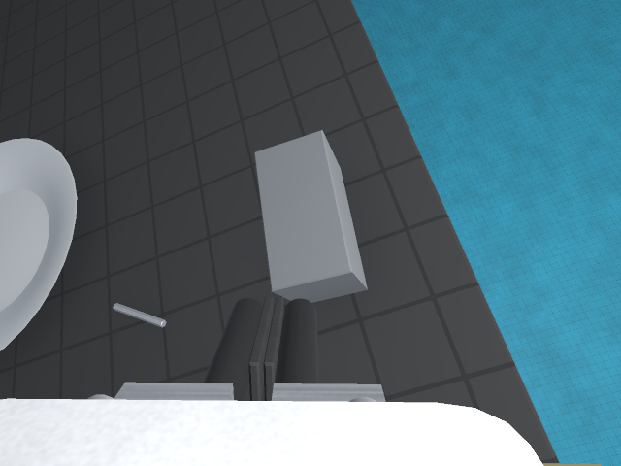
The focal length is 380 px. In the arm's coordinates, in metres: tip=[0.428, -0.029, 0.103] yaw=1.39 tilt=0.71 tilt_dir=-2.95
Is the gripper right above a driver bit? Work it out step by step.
Driver bit: pixel (140, 315)
Where the gripper would land if lowered vertically: (356, 340)
Error right in the picture ≈ -0.152 m
Error up in the picture ≈ 0.018 m
Picture right, in the arm's axes = (cos(yaw), sin(yaw)) = (cos(1.39), sin(1.39)) = (0.180, 0.984)
Picture up, in the arm's axes = (-sin(yaw), cos(yaw)) = (-0.984, 0.180)
Move = error right * picture right + error up * picture up = -0.152 * (0.180, 0.984) + 0.018 * (-0.984, 0.180) = (-0.045, -0.146) m
New position = tip + move = (0.428, -0.029) + (-0.045, -0.146) = (0.383, -0.175) m
Distance to move = sqrt((-0.045)^2 + (-0.146)^2) = 0.153 m
Lined up (within 0.02 m)? 0.153 >= 0.02, so no
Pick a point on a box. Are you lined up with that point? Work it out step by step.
Box: pixel (308, 221)
Where the gripper would land if lowered vertically: (356, 340)
Error right in the picture ≈ -0.016 m
Error up in the picture ≈ 0.057 m
Picture right, in the arm's axes = (cos(yaw), sin(yaw)) = (cos(1.39), sin(1.39)) = (0.180, 0.984)
Picture up, in the arm's axes = (-sin(yaw), cos(yaw)) = (-0.984, 0.180)
Move = error right * picture right + error up * picture up = -0.016 * (0.180, 0.984) + 0.057 * (-0.984, 0.180) = (-0.059, -0.005) m
New position = tip + move = (0.428, -0.029) + (-0.059, -0.005) = (0.369, -0.034) m
Distance to move = sqrt((-0.059)^2 + (-0.005)^2) = 0.059 m
Lined up (within 0.02 m)? 0.059 >= 0.02, so no
